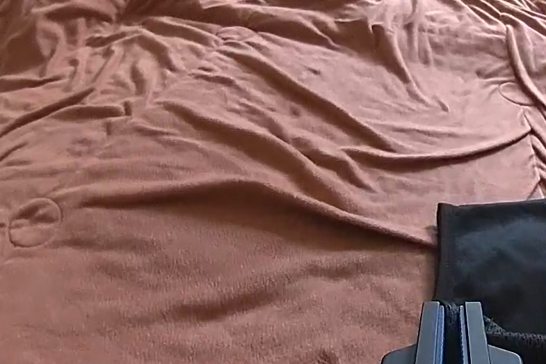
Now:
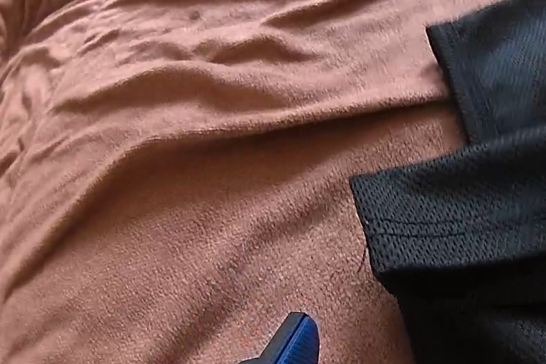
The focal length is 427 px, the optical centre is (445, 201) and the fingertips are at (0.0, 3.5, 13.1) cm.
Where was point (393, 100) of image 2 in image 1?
[405, 235]
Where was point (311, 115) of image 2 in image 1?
[358, 221]
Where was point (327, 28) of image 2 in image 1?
[380, 174]
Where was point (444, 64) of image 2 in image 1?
[439, 228]
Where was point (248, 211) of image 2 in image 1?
[307, 254]
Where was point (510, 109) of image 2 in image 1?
[466, 265]
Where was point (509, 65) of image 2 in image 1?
[474, 243]
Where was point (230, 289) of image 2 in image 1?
[281, 288]
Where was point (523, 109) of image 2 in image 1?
[472, 267]
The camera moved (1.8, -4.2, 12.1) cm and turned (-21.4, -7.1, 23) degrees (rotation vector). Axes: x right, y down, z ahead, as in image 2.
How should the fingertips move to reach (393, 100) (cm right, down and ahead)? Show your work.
Same point in image 1: (405, 235)
Lens distortion: small
Without the rotation = (405, 235) rotated by (21.4, 7.1, -23) degrees = (441, 79)
Parallax in x = 441 - 393 = 48 px
Pixels from centre = 441 - 445 = -4 px
Depth = (focal length * move right - pixels from centre * move ahead) / parallax = (427 * 1.8 - (-4) * 12.1) / 48 = (768.6 - (-48.4)) / 48 = 817 / 48 = 17.0 cm
Right of the camera = (x - centre x) * depth / focal length = (393 - 445) * 17.0 / 427 = -2.1 cm
Down from the camera = (y - centre y) * depth / focal length = (100 - 201) * 17.0 / 427 = -4.0 cm
Offset = (right, down, depth) - fingertips = (-2.1, -4.0, 17.0) - (0.0, 3.5, 13.1) = (-2.1, -7.5, 3.9) cm
Between the fingers? no
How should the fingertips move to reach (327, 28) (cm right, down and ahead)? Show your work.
Same point in image 1: (380, 174)
Lens distortion: too large to triangulate
Depth by eye ≈ 19.6 cm
Right of the camera ≈ -6.0 cm
Down from the camera ≈ -8.7 cm
Offset = (right, down, depth) - fingertips = (-6.0, -8.7, 19.6) - (0.0, 3.5, 13.1) = (-6.0, -12.2, 6.5) cm
Between the fingers? no
